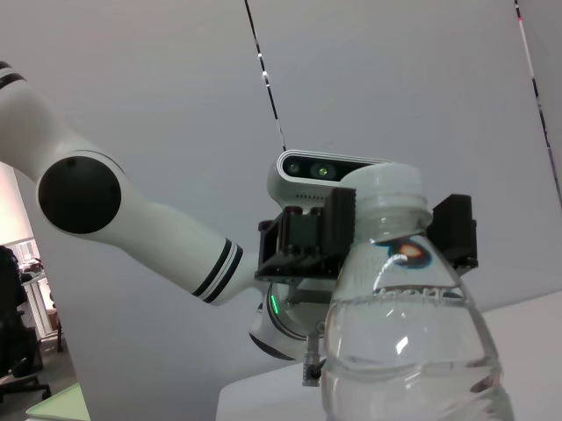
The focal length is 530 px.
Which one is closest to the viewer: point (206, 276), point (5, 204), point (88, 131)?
point (206, 276)

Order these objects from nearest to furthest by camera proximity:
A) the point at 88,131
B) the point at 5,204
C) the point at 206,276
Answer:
the point at 206,276
the point at 88,131
the point at 5,204

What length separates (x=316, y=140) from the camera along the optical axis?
82.6cm

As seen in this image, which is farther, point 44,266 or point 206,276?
point 44,266

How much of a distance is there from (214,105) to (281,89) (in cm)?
10.5

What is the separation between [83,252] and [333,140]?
1.364 ft

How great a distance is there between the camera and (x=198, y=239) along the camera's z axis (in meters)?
0.480

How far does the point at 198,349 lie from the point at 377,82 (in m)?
0.499

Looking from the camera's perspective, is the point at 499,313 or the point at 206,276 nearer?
the point at 206,276

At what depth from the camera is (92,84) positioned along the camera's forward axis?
792 millimetres

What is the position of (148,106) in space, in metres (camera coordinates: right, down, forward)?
(-0.207, -0.159, 0.803)

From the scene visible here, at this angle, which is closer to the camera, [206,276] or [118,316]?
[206,276]

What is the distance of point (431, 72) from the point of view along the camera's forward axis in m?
0.827

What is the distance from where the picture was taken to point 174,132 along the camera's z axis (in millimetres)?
810

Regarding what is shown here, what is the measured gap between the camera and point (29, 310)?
185.16 inches

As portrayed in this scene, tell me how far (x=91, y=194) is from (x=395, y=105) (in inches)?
21.18

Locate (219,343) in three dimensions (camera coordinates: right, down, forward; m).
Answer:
(-0.104, 0.205, 0.830)

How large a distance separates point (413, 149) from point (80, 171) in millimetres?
548

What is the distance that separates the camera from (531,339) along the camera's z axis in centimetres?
69.6

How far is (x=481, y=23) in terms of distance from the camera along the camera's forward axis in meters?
0.825

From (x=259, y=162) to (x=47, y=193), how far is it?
1.418ft

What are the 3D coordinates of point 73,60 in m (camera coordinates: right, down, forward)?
(-0.312, -0.222, 0.786)

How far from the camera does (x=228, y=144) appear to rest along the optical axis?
0.818 metres
